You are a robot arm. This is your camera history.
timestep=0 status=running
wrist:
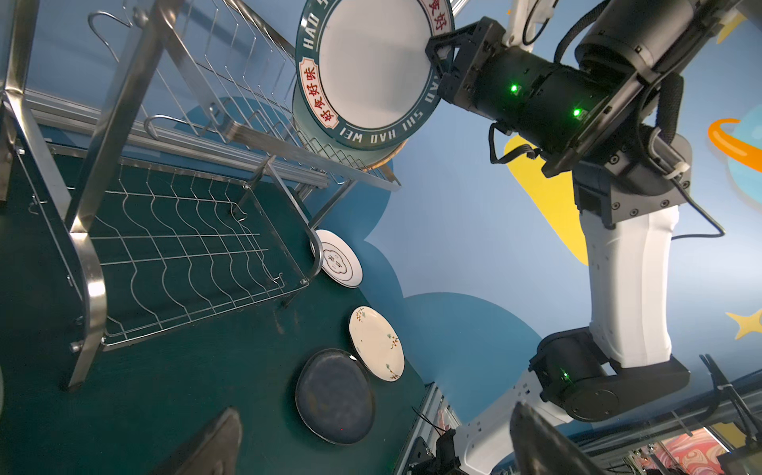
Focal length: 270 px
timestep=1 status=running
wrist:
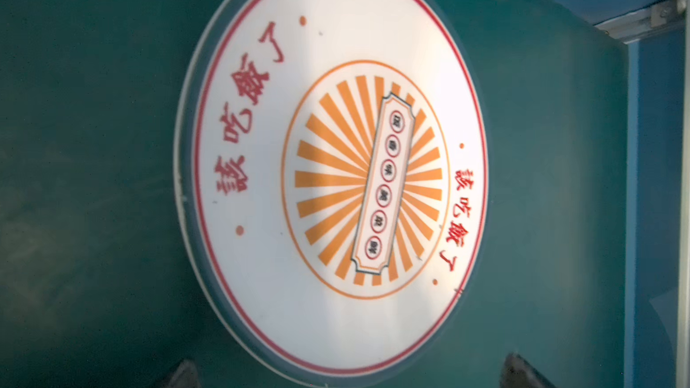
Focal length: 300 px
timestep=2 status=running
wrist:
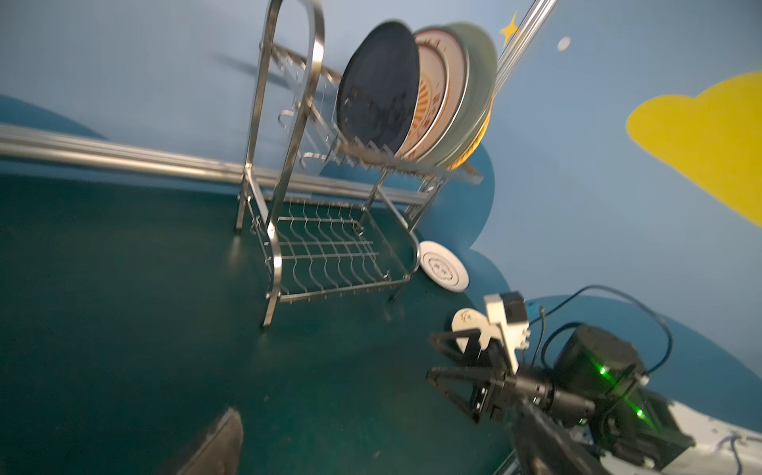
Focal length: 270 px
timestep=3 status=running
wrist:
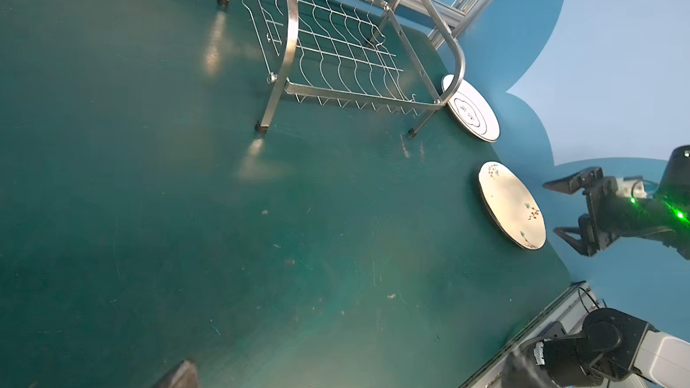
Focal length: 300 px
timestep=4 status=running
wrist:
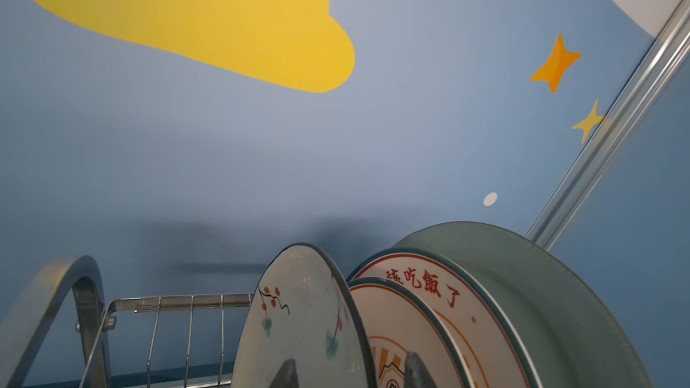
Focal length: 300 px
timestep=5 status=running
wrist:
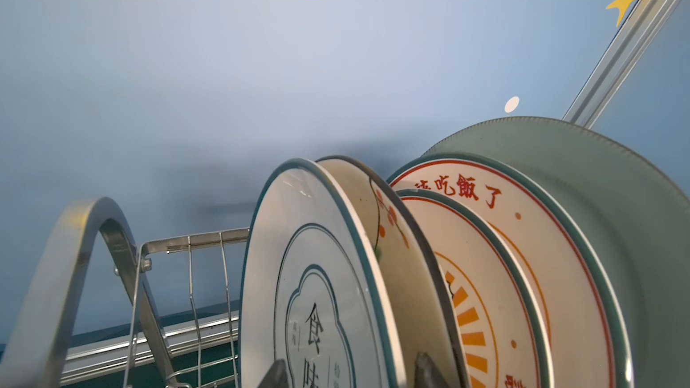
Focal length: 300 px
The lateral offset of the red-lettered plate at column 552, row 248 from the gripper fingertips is 10.0 centimeters right.
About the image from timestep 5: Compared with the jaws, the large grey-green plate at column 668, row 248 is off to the right.
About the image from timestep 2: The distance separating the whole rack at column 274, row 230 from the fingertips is 34.1 centimeters.
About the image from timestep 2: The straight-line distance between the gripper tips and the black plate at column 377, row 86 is 40.9 centimeters.
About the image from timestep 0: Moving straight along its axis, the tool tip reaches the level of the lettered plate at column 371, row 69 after 35.0 centimeters.
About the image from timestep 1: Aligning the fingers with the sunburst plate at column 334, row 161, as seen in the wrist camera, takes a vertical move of 3.9 centimeters up.
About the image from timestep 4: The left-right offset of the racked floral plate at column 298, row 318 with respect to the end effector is 2.8 centimeters left.
